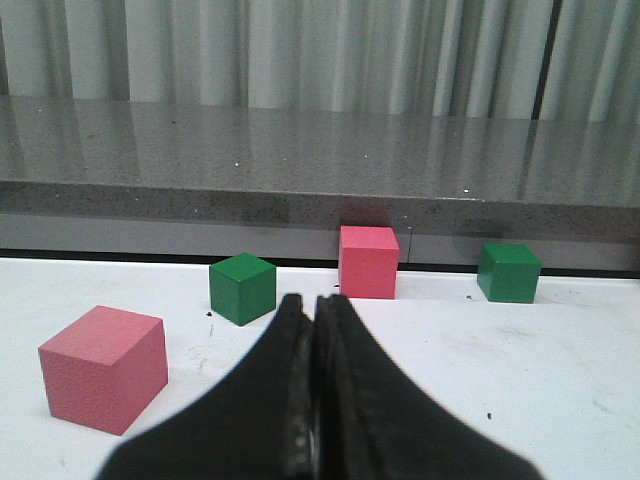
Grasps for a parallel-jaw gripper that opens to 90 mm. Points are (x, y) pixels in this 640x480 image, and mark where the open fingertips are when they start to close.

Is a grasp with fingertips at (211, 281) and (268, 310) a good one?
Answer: Yes

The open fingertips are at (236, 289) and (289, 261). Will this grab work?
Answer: No

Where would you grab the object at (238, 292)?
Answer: [[206, 304], [280, 285]]

